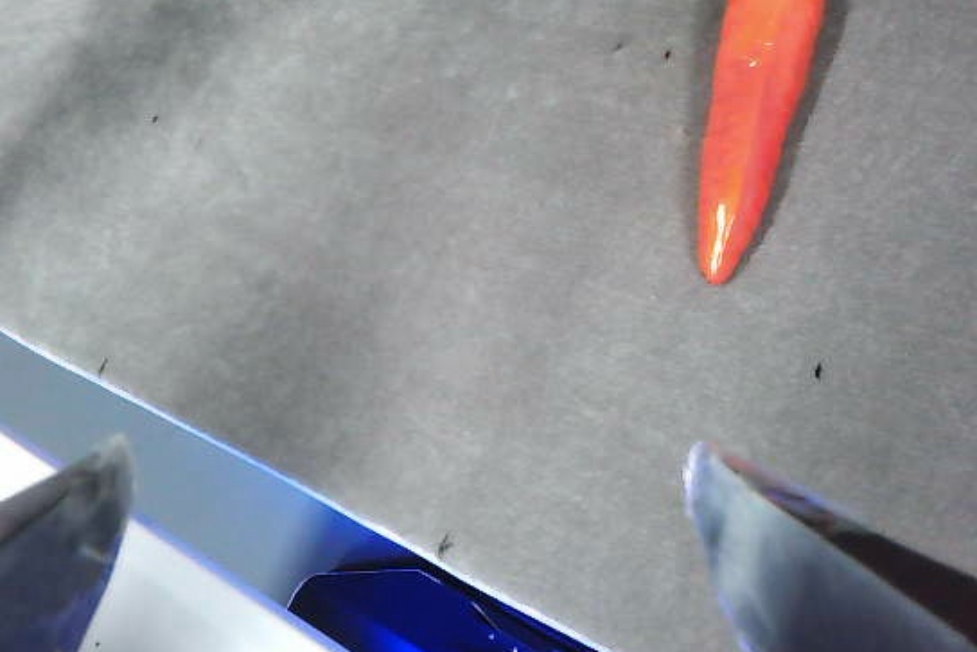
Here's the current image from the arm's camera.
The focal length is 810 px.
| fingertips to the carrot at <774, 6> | 0.29 m |
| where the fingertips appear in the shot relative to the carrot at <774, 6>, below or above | below |
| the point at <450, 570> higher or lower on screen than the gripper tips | lower |
